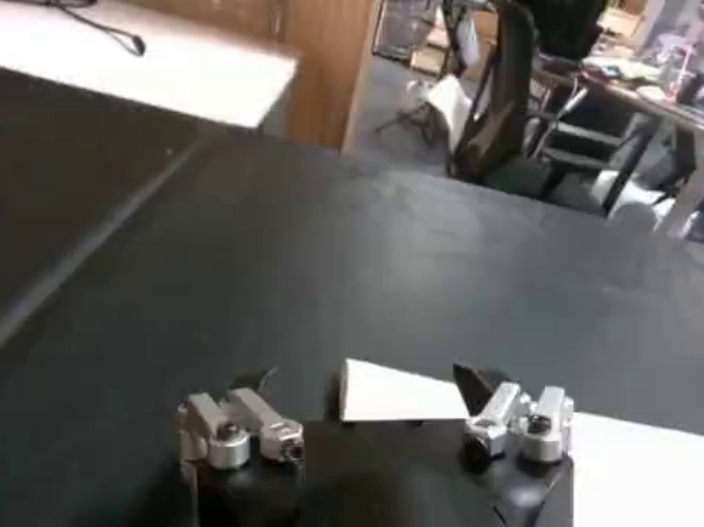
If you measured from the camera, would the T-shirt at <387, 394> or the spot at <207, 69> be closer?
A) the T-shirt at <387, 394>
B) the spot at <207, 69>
A) the T-shirt at <387, 394>
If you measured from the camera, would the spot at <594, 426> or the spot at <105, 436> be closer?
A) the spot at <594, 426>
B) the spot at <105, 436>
B) the spot at <105, 436>
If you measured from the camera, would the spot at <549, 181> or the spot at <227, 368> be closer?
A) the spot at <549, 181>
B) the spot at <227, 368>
B) the spot at <227, 368>
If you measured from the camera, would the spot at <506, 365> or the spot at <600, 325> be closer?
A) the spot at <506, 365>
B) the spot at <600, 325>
A) the spot at <506, 365>
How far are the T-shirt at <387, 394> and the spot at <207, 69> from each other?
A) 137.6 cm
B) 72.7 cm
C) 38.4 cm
B) 72.7 cm
